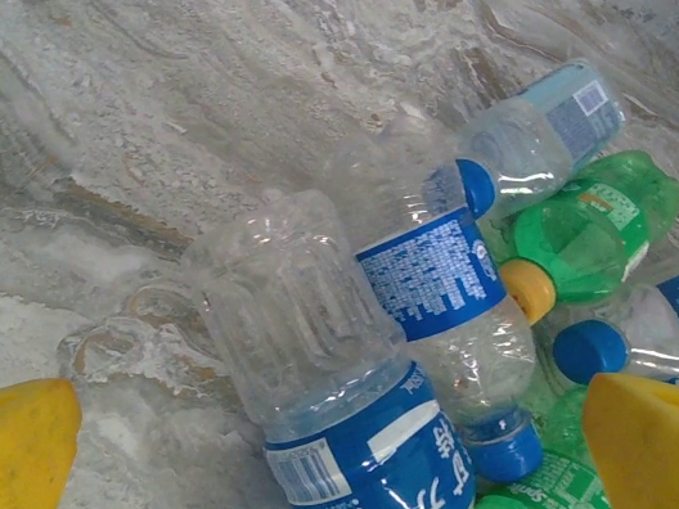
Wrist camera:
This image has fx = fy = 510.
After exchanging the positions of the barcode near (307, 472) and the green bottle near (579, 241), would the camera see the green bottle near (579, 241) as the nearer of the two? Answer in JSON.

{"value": "yes"}

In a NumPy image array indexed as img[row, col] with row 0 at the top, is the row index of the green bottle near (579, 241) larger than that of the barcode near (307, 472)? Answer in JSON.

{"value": "no"}

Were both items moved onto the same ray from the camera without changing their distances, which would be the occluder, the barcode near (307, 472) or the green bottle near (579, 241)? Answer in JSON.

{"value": "the barcode"}

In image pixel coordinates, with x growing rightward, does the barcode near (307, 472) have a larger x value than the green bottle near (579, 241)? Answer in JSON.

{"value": "no"}

